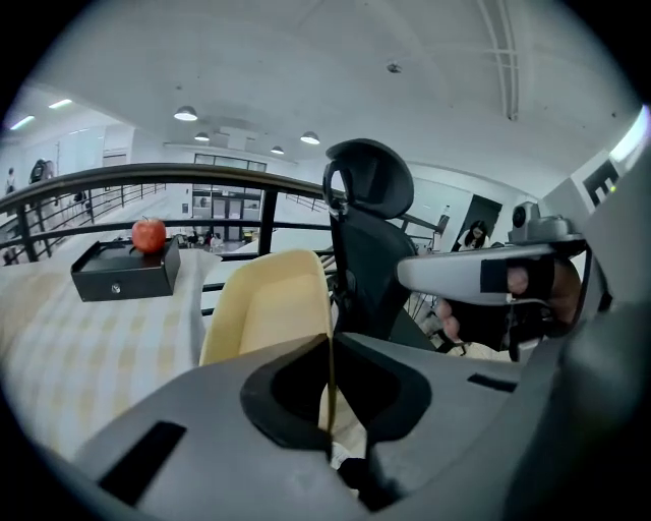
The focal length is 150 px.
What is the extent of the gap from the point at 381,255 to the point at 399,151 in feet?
12.310

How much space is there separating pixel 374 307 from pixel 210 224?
28.24 inches

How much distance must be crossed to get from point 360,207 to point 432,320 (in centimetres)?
189.1

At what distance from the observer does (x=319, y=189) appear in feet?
2.535

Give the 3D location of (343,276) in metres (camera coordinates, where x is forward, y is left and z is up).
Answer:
(0.682, -0.074, -0.081)

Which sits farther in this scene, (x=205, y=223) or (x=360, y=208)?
(x=205, y=223)

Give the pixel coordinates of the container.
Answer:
(265, 305)

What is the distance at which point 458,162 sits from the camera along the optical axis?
77.57 inches

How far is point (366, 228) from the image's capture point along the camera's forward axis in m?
0.321

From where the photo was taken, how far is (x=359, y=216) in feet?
1.100

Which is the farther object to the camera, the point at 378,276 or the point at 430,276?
the point at 378,276

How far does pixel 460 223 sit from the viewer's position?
3360 mm

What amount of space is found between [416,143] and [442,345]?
143.81 inches

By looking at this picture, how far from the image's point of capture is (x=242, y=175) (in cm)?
53.8

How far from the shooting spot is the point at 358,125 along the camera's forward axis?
132.62 inches

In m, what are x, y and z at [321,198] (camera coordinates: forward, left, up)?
(0.811, 0.026, 0.325)

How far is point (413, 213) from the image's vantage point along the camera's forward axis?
438.0 cm

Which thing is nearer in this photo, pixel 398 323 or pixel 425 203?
pixel 398 323
